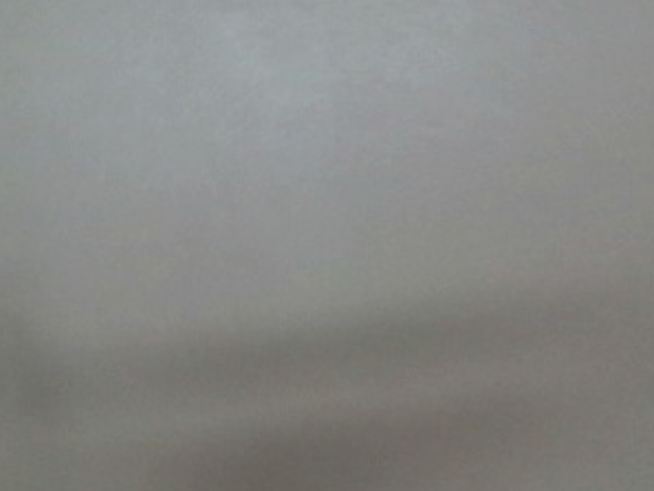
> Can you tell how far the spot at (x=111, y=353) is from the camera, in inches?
22.0
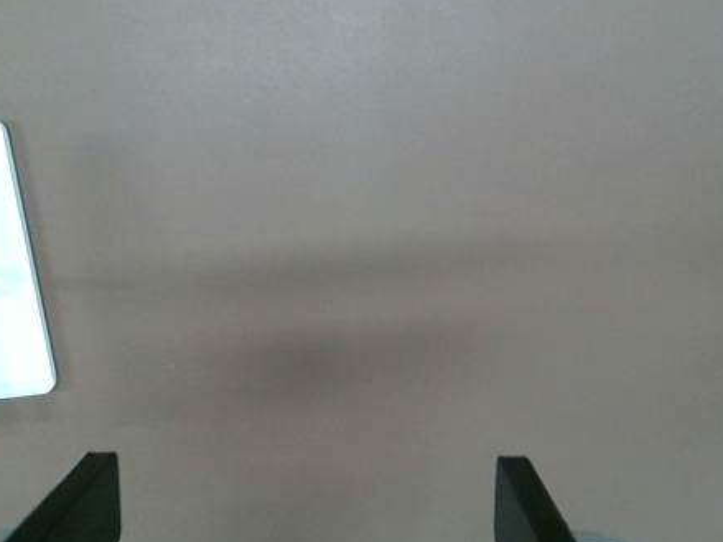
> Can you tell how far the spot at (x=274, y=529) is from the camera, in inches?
23.9
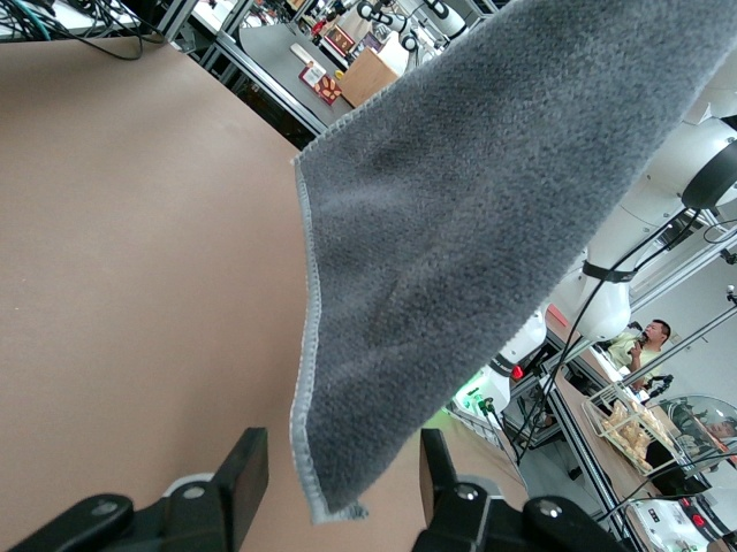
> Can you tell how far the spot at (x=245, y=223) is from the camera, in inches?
33.1
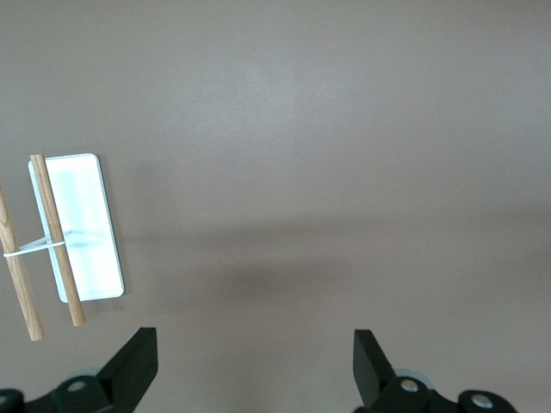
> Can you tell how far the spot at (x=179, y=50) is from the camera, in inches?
19.4
